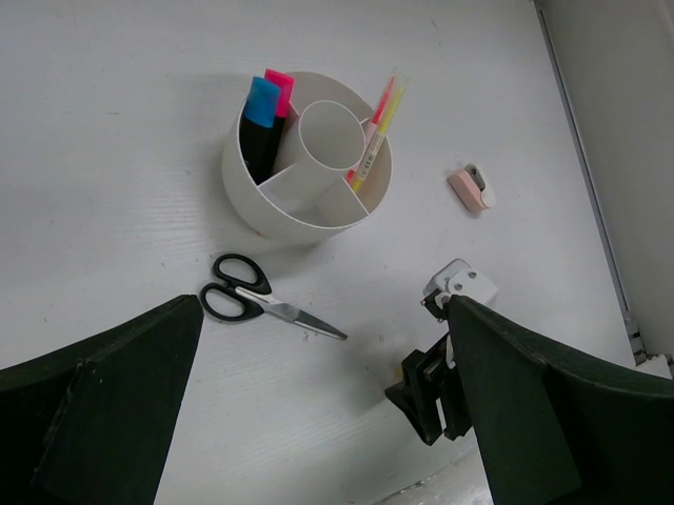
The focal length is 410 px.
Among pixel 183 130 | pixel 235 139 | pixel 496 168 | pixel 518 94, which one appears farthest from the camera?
pixel 518 94

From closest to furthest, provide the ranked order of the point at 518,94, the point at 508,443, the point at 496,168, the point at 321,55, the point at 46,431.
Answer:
the point at 46,431
the point at 508,443
the point at 321,55
the point at 496,168
the point at 518,94

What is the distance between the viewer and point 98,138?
14.41 inches

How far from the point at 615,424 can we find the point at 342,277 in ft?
1.29

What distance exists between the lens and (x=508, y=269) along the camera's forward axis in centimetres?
57.3

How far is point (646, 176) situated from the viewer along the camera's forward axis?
68.5 cm

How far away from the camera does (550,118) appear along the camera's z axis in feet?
2.25

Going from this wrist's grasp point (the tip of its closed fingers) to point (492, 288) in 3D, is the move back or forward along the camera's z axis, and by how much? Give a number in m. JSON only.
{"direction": "forward", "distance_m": 0.183}

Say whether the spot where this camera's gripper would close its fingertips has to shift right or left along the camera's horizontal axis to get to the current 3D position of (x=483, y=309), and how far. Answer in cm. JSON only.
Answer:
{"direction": "right", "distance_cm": 4.9}

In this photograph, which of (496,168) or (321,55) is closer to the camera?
(321,55)

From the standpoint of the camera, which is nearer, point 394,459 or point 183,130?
point 183,130

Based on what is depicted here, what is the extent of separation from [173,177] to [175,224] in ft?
0.15

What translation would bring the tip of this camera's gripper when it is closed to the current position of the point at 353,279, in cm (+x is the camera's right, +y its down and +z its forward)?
(2.0, 0.7, 30.8)

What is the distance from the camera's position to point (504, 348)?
10.0 cm

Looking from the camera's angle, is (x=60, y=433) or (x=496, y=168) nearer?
(x=60, y=433)

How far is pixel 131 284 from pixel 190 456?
157mm

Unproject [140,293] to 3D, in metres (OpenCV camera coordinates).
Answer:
(-0.174, 0.030, 0.358)

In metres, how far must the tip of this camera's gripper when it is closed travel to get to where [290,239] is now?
0.24

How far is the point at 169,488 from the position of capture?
341mm

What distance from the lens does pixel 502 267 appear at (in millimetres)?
569

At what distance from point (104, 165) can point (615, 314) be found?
2.454ft

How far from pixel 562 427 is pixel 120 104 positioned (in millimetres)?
428

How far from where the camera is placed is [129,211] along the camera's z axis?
0.37m

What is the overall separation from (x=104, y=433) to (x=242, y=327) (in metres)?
0.31

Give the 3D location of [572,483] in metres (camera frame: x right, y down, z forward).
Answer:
(0.042, 0.041, 0.074)

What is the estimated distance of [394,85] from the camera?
14.87 inches

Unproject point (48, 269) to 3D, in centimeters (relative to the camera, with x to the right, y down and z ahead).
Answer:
(-23.6, 0.9, 33.1)
